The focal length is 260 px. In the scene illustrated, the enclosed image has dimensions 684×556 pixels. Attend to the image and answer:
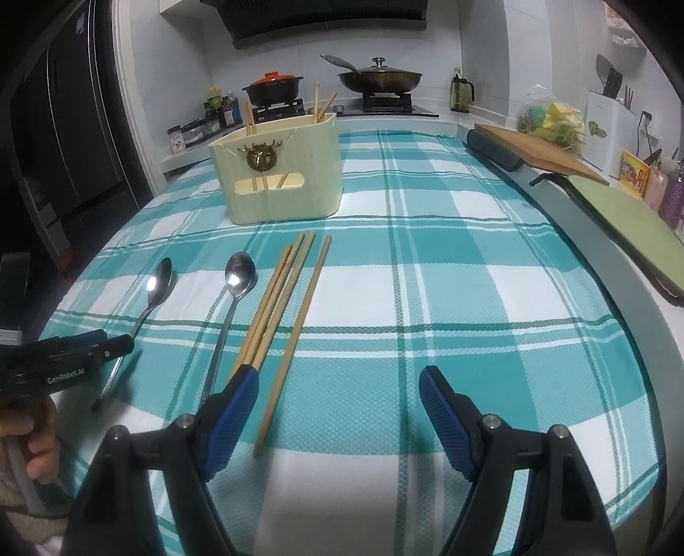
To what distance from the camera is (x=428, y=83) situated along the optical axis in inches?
35.40

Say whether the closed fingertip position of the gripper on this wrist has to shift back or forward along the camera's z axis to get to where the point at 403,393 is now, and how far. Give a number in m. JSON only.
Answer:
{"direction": "forward", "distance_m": 0.032}

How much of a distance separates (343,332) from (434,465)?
0.389 ft

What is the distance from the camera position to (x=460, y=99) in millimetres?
833

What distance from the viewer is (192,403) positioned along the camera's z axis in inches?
6.48

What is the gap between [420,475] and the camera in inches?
4.74

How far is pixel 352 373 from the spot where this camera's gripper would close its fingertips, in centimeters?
5.2

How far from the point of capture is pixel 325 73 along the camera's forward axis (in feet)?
3.018

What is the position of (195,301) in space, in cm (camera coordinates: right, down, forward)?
(-14.7, 0.6, 24.4)

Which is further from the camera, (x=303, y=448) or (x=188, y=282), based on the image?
(x=188, y=282)

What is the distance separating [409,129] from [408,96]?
0.271 m

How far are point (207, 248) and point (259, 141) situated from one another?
0.153 meters

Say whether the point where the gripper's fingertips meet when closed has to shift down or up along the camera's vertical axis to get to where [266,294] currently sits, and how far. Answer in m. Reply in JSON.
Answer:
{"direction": "up", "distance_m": 0.038}

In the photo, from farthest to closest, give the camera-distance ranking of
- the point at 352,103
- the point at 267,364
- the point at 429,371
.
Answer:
the point at 352,103 > the point at 267,364 > the point at 429,371

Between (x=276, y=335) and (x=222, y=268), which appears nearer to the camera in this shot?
(x=276, y=335)

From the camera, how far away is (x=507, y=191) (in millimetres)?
361

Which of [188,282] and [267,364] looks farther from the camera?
[188,282]

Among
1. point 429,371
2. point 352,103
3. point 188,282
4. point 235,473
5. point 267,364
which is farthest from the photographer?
point 352,103

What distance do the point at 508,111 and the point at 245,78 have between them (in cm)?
119.1

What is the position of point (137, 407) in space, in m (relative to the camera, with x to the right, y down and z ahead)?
(-0.169, 0.094, 0.159)

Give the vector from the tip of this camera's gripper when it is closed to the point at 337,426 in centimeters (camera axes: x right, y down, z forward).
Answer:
(-0.1, 4.5, 2.1)

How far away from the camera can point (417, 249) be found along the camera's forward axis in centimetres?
26.6

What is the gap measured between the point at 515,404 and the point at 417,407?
7.2 centimetres

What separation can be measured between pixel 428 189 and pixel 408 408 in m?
0.333

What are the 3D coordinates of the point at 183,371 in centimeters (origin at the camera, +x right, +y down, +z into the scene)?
(-12.8, 6.3, 18.6)

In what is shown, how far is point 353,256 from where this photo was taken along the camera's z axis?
26.8cm

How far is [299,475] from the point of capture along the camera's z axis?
0.128 meters
